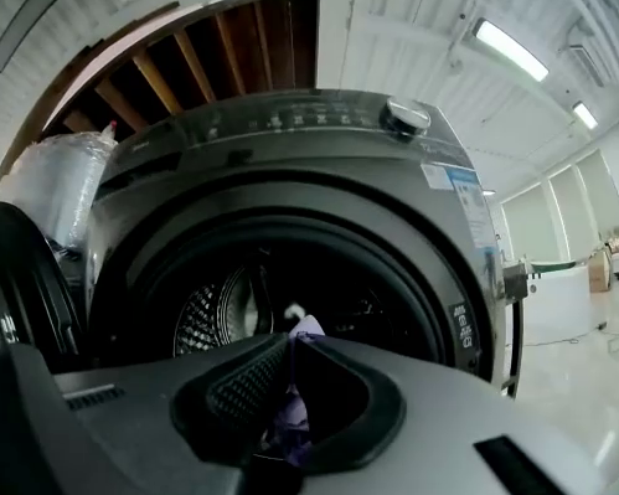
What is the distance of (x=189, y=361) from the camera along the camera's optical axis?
0.203 ft

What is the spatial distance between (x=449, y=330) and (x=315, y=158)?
21.5 cm

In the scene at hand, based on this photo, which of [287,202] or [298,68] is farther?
[298,68]

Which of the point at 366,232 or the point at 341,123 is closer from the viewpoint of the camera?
the point at 366,232

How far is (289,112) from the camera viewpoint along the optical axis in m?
0.192

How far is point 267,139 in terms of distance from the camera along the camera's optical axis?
181 mm

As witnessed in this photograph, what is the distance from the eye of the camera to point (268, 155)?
0.176m

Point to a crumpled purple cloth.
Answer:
(293,408)

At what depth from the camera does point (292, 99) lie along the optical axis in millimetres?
199

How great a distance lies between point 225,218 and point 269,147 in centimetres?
8.8

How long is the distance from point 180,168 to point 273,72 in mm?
1824

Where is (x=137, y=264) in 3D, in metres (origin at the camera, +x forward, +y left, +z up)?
(0.157, 0.187, -0.020)

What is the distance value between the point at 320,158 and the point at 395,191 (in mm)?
80

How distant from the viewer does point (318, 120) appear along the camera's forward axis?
191mm

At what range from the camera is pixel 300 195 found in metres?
0.175

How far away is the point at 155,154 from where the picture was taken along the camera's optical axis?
183 millimetres

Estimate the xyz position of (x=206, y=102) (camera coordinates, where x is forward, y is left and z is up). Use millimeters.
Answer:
(1064, 751, 1090)

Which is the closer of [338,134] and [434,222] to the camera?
[434,222]
